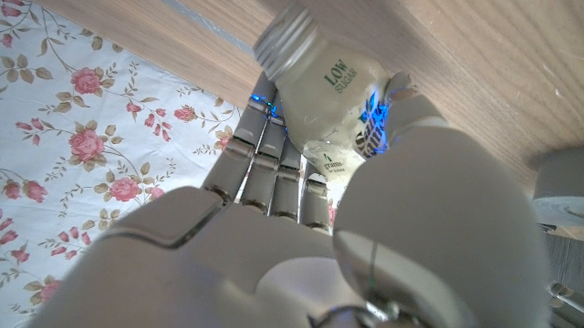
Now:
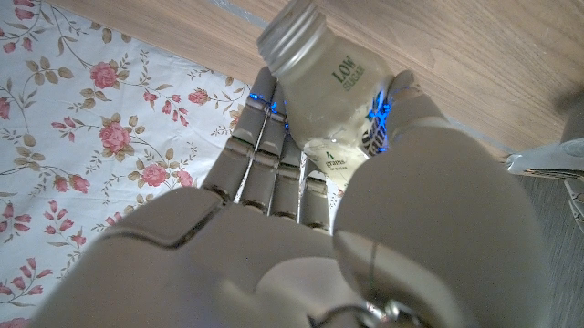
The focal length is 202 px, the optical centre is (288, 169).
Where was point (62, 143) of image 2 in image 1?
[23, 145]
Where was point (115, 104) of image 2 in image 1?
[93, 111]
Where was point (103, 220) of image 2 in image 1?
[55, 234]
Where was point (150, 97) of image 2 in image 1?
[133, 109]
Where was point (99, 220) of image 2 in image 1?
[51, 234]
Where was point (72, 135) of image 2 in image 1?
[37, 138]
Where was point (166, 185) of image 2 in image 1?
[136, 201]
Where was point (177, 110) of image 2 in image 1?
[160, 124]
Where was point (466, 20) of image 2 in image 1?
[445, 74]
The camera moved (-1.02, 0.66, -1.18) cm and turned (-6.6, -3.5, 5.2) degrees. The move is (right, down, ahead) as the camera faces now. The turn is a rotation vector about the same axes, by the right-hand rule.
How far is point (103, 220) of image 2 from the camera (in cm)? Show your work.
In image 1: (55, 234)
Lens distortion: small
Corrected for the turn = (55, 234) rotated by (6.6, 3.5, -5.2) degrees = (94, 224)
Shift in x = 94 - 103 = -9 px, too small to triangulate
Estimated depth ~ 44.7 cm
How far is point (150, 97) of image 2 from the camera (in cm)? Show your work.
In image 1: (133, 109)
Lens distortion: small, but non-square pixels can throw off triangulation
Estimated depth ~ 44.4 cm
